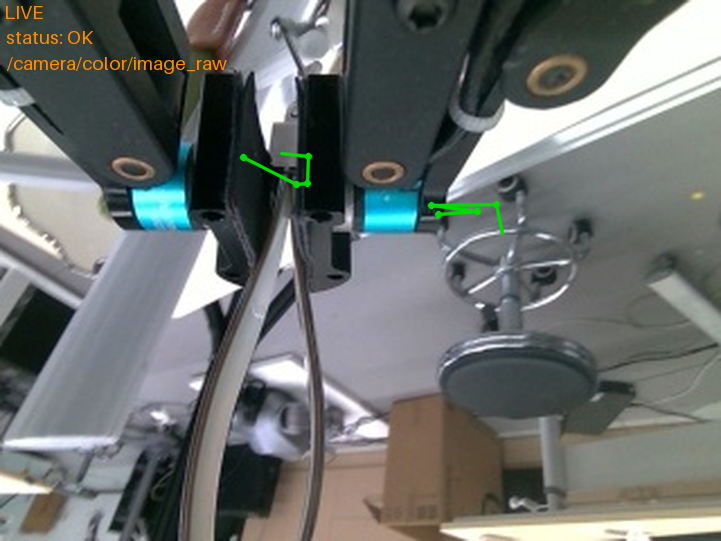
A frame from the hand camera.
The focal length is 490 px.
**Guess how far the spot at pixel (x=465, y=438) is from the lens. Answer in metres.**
2.13 metres.

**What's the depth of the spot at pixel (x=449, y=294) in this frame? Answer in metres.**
1.54 metres.

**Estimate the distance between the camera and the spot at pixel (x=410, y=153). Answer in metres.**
0.07 metres.

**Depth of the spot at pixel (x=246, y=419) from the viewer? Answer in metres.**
2.16 metres.

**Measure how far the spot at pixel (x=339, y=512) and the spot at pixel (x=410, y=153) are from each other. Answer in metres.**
3.01 metres.

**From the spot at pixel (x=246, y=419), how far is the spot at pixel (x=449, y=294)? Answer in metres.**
1.17 metres.

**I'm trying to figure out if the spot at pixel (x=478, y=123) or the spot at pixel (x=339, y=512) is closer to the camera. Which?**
The spot at pixel (x=478, y=123).

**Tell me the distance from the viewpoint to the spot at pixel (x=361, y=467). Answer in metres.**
2.81 metres.

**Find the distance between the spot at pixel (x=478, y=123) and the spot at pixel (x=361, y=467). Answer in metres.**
2.97 metres.

